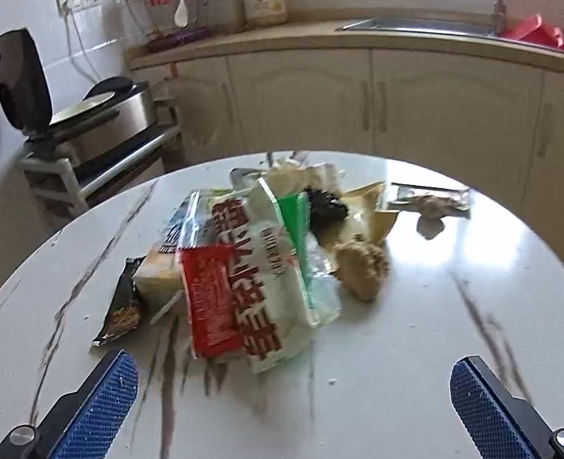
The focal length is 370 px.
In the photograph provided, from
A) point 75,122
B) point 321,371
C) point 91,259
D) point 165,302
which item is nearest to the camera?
point 321,371

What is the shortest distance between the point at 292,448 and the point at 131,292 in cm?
17.9

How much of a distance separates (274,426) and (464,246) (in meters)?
0.223

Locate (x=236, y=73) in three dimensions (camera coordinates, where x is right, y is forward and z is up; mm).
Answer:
(-140, 1104, 477)

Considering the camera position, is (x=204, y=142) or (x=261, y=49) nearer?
(x=261, y=49)

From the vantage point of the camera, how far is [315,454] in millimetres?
190

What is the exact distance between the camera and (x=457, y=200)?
37.5 centimetres

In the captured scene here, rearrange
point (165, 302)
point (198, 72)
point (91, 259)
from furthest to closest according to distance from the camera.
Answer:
point (198, 72)
point (91, 259)
point (165, 302)

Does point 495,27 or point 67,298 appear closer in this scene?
point 67,298

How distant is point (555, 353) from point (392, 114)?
0.859 m

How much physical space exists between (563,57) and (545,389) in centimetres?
85.7

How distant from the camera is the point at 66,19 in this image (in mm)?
955

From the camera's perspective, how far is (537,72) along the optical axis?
2.325 feet

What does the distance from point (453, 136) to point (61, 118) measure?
104.7 centimetres

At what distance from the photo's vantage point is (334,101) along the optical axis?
1.023 metres

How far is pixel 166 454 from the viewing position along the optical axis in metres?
0.198

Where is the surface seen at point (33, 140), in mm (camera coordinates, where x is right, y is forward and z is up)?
(-711, 915, 264)

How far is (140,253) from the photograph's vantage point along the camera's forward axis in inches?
14.89

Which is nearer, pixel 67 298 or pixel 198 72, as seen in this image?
pixel 67 298

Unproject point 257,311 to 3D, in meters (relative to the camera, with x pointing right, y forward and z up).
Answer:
(-0.016, 0.247, -0.054)

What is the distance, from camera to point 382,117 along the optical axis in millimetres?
986

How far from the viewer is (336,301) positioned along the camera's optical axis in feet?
0.917

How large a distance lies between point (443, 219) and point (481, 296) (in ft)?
0.355
